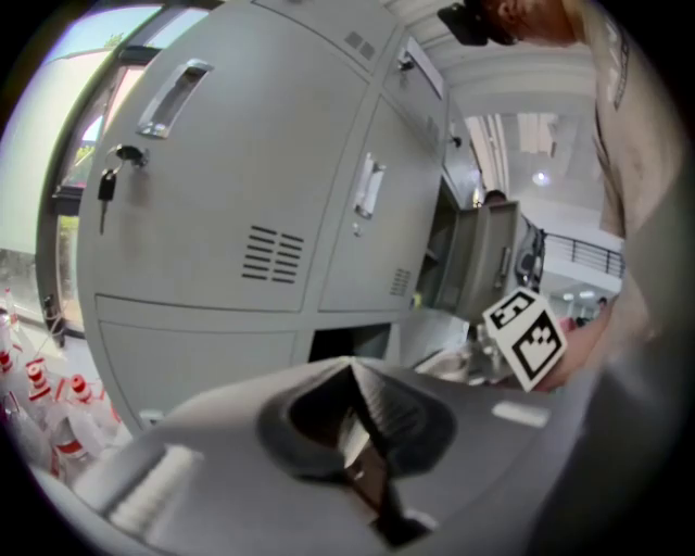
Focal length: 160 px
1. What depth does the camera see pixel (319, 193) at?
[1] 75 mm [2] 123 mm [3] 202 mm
3
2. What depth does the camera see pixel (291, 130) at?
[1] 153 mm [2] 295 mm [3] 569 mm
1
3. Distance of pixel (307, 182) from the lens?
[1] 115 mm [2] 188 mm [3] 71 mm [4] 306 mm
2
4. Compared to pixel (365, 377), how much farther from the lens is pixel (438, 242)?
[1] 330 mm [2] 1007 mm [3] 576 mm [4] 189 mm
3
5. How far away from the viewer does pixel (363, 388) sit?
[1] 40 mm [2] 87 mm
2
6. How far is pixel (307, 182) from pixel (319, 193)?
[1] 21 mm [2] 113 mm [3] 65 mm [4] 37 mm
1
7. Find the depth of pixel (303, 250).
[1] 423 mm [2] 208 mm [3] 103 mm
2
